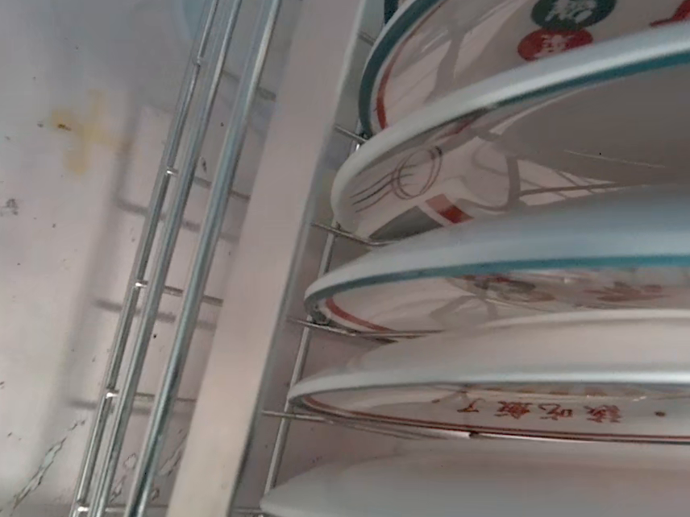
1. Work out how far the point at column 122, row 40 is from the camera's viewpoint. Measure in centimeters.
About 15.7cm.
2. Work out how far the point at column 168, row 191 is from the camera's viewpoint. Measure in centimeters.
About 17.2cm.
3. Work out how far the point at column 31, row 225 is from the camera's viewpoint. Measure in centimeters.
About 14.5cm.
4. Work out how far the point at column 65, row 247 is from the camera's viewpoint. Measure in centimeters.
About 15.2cm.
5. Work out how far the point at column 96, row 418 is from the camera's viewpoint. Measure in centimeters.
About 16.4cm.
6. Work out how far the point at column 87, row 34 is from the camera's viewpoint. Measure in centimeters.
About 14.9cm.
